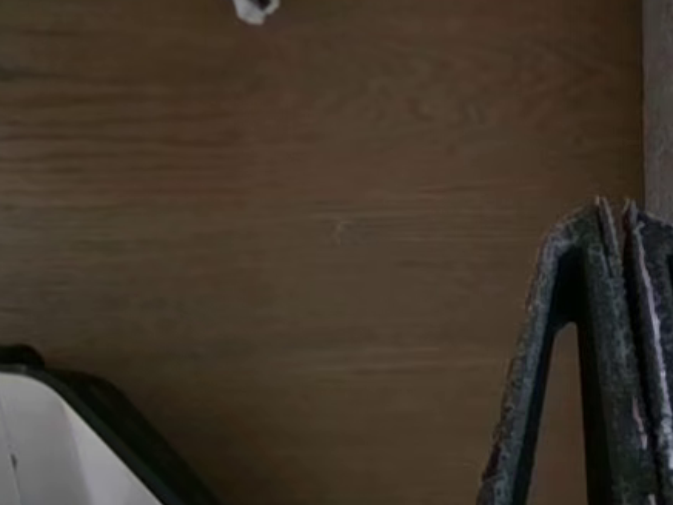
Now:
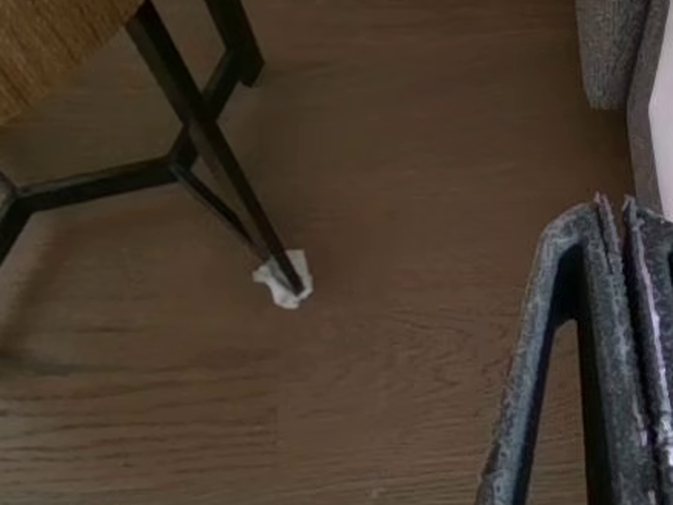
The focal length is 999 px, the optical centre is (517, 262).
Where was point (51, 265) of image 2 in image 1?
out of view
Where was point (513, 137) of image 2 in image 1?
out of view
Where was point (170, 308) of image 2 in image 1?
[121, 15]
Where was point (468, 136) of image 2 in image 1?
out of view
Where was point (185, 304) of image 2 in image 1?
[138, 11]
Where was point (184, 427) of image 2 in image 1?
[140, 145]
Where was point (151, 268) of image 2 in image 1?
out of view
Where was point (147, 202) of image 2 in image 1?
out of view
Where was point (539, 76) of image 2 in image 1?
out of view
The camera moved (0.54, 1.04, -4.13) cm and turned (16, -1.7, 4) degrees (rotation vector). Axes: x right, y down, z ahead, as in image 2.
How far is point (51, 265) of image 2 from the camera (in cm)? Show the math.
Match in image 1: out of view, so can't triangulate
Depth by eye ~ 83.5 cm
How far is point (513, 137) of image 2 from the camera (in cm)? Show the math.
Match in image 1: out of view, so can't triangulate
Depth by eye ~ 88.9 cm
